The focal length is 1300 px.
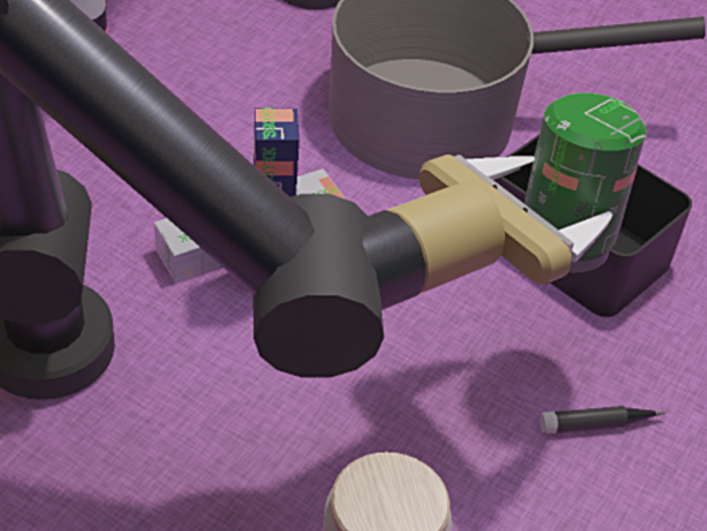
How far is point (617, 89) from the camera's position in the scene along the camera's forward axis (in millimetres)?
1429

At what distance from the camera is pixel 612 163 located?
964 mm

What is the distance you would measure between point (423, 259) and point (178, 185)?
0.588 ft

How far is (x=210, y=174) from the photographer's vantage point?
2.758 ft

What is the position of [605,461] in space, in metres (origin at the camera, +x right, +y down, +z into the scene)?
(0.210, 0.163, 1.083)

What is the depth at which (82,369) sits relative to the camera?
1.073 meters

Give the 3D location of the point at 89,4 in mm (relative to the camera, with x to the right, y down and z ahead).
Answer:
(-264, -260, 1293)

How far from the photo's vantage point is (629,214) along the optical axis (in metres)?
1.260

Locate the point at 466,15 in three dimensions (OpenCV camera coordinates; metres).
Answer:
(0.120, -0.265, 1.381)

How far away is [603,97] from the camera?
100.4 centimetres

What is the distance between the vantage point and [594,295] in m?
1.184

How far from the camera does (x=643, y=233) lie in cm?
126.0

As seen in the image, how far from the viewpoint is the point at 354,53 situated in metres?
1.388
